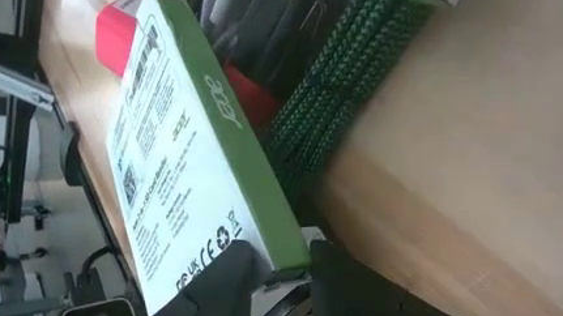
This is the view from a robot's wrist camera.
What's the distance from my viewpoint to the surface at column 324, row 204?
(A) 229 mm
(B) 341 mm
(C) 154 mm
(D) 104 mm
C
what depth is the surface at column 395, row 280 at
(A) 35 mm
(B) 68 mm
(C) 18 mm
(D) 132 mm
D
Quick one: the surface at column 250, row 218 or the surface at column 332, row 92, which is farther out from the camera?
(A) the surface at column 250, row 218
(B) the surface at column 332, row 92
B
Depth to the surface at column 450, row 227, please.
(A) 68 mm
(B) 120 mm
B
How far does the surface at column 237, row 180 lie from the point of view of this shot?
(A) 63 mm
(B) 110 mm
B
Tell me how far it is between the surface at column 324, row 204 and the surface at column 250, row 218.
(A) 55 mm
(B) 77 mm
A
